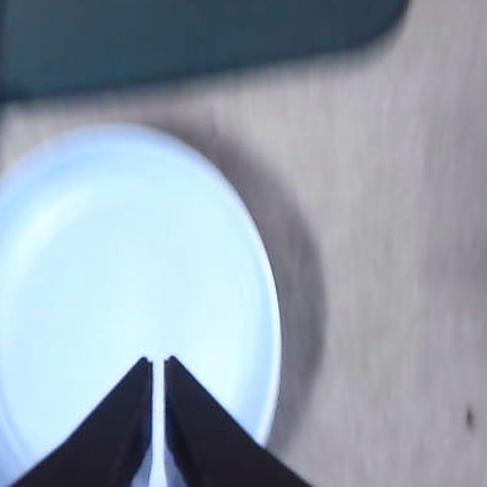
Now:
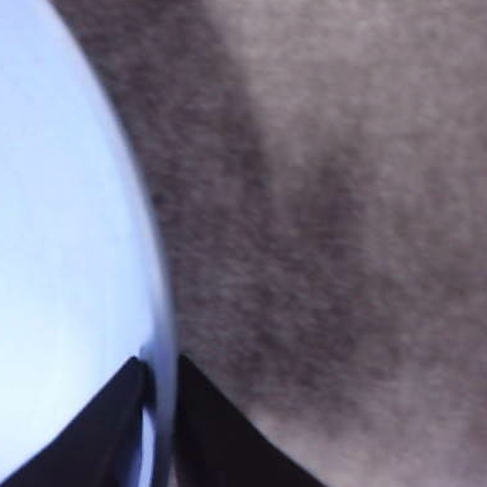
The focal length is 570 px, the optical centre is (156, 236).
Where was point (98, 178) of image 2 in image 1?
[224, 267]
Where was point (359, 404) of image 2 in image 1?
[363, 366]
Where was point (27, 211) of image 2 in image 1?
[184, 287]
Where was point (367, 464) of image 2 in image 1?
[371, 400]
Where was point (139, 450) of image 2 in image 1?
on the gripper
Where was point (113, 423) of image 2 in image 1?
on the gripper
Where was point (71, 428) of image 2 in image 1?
on the gripper
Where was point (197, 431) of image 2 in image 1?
on the gripper
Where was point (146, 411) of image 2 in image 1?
on the gripper
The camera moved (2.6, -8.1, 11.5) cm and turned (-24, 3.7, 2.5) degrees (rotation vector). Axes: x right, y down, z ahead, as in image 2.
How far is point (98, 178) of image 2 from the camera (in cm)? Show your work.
Same point in image 1: (224, 267)
Lens distortion: small
With the camera's turn undone = (224, 267) rotated by (24, -3.7, -2.5) degrees = (186, 17)
Parallax in y = 17 - 178 = -161 px
Pixels from centre = 17 - 236 = -219 px
Depth = (focal length * move down - pixels from centre * move ahead) / parallax = (570 * (-8.1) - (-219) * 11.5) / (-161) = (-4617 - (-2518.5)) / (-161) = -2098.5 / (-161) = 13.0 cm
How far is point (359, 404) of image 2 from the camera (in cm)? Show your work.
Same point in image 1: (363, 366)
Lens distortion: small
With the camera's turn undone = (363, 366) rotated by (24, -3.7, -2.5) degrees = (321, 115)
Parallax in y = 115 - 404 = -289 px
Pixels from centre = 115 - 236 = -121 px
Depth = (focal length * move down - pixels from centre * move ahead) / parallax = (570 * (-8.1) - (-121) * 11.5) / (-289) = (-4617 - (-1391.5)) / (-289) = -3225.5 / (-289) = 11.2 cm
